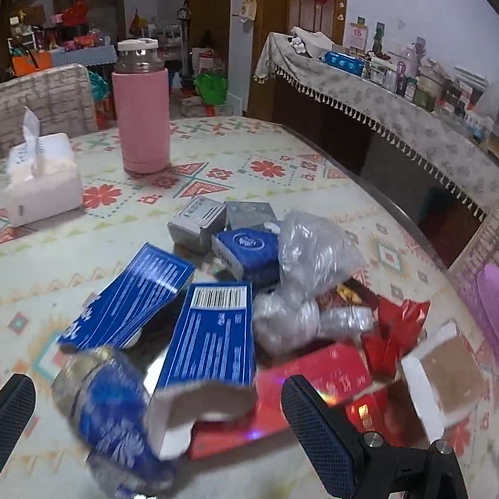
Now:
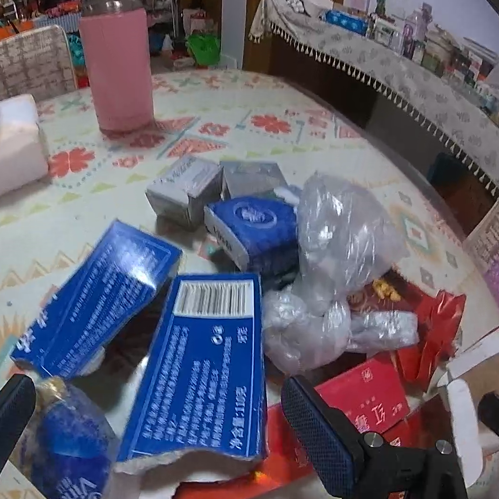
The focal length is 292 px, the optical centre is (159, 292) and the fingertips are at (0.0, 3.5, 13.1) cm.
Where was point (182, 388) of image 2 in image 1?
[198, 348]
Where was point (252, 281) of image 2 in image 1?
[245, 286]
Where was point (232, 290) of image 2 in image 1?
[231, 292]
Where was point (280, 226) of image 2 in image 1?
[266, 249]
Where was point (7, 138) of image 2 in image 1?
[52, 171]
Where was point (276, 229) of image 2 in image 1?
[264, 251]
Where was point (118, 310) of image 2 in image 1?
[149, 306]
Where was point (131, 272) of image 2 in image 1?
[158, 280]
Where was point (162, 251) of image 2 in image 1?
[182, 266]
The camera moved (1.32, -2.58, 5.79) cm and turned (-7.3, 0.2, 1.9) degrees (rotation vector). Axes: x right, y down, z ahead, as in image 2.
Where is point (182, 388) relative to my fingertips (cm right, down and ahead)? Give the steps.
Match in image 1: (198, 348)
Lens distortion: small
Without the rotation = (198, 348) rotated by (7.3, -0.2, -1.9) degrees = (198, 309)
Disparity in y = 309 - 388 = -79 px
Pixels from centre = 309 - 292 = 17 px
Depth = (focal length * move down - pixels from centre * move ahead) / disparity = (292 * (-2.58) - 17 * 5.79) / (-79) = (-753.36 - 98.43) / (-79) = -851.79 / (-79) = 10.8 cm
Right of the camera: about 0.9 cm
Down from the camera: about 3.7 cm
From the fingertips = (right, down, depth) - fingertips = (0.9, 3.7, 10.8) - (0.0, 3.5, 13.1) = (0.9, 0.2, -2.3) cm
Between the fingers? yes
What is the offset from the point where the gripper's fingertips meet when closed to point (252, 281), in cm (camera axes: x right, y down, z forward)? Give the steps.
Match in image 1: (245, 286)
Lens distortion: small
Without the rotation = (245, 286) rotated by (7.3, -0.2, -1.9) degrees = (244, 246)
Disparity in y = 246 - 281 = -35 px
Pixels from centre = 246 - 292 = -46 px
Depth = (focal length * move down - pixels from centre * move ahead) / disparity = (292 * (-2.58) - (-46) * 5.79) / (-35) = (-753.36 - (-266.34)) / (-35) = -487.02 / (-35) = 13.9 cm
Right of the camera: about 4.6 cm
Down from the camera: about -0.6 cm
From the fingertips = (right, down, depth) - fingertips = (4.6, -0.6, 13.9) - (0.0, 3.5, 13.1) = (4.6, -4.1, 0.8) cm
Between the fingers? no
